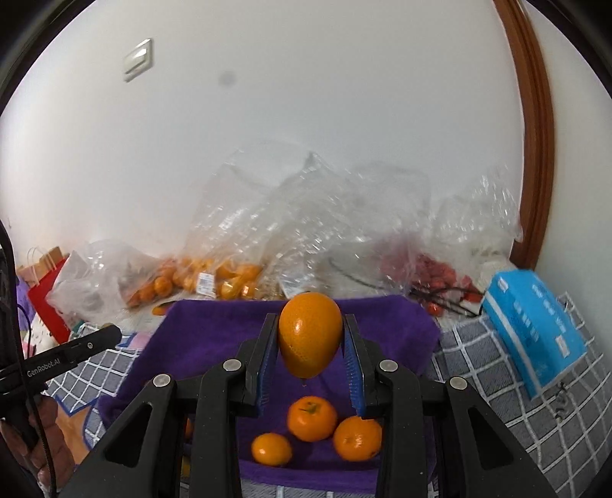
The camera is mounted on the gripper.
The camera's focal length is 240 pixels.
Tell me whether point (399, 162) is closer to the camera than point (208, 385). (Y/N) Answer: N
Tell me whether point (344, 288) is closer to the camera than point (481, 382). (Y/N) Answer: N
Tell me whether point (183, 102) is closer to the camera than point (427, 397). (Y/N) Answer: N
dist point (481, 382) to point (344, 288)? Measure in cm. Round it. Answer: 22
How far is point (283, 105) from where the picture was taken? Measure in cm. Round it. Answer: 32
